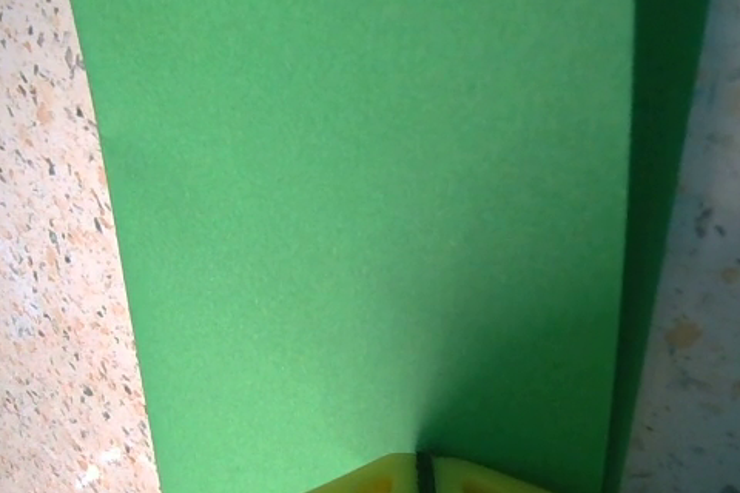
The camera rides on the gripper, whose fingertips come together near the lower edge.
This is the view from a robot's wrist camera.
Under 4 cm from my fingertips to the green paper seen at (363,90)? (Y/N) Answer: N
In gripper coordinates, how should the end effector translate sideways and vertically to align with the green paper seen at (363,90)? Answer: 0.9 cm to the left / 5.8 cm up
